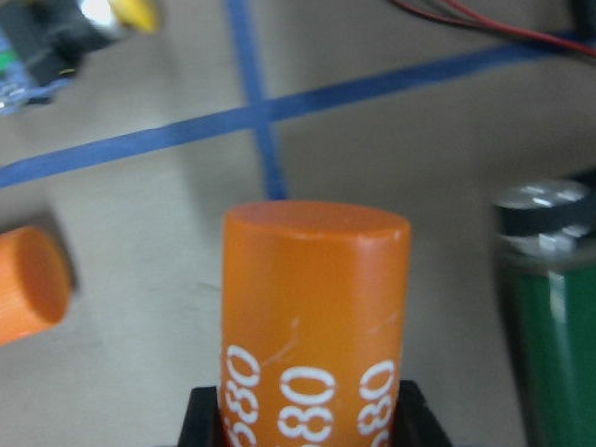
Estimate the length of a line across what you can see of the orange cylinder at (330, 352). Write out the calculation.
Real span ~ 4.3 cm
Endpoints: (222, 349), (401, 354)
Span in the image = sqrt((401 - 222)**2 + (354 - 349)**2) = 179 px
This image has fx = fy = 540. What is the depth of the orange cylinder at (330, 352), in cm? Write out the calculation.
Distance from the camera = focal length * real span / span in the image = 540 * 4.3 / 179 = 13.0 cm
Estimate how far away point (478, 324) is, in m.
0.268
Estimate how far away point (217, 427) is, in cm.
13.5
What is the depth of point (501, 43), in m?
0.241
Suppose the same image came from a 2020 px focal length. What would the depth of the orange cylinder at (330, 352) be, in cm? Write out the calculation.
Distance from the camera = focal length * real span / span in the image = 2020 * 4.3 / 179 = 48.5 cm
